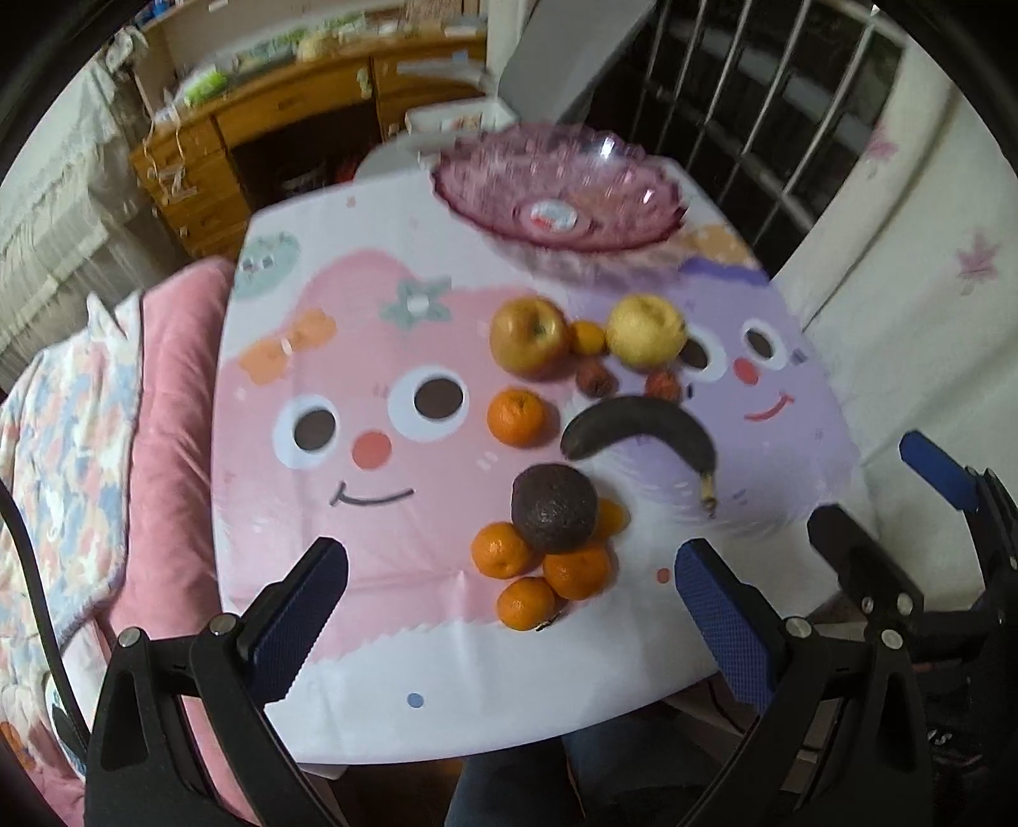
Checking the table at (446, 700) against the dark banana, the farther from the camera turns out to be the dark banana.
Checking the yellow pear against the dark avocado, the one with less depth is the dark avocado.
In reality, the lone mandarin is 43 millimetres wide.
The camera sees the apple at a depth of 286 millimetres.
